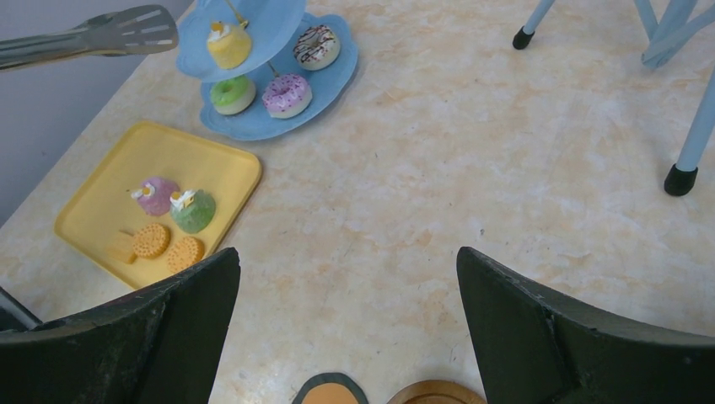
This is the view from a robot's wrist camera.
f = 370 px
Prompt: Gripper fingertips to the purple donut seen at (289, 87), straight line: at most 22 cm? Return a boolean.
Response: False

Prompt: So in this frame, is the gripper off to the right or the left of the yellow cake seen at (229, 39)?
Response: Right

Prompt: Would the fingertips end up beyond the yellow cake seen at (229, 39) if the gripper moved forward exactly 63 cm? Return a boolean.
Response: True

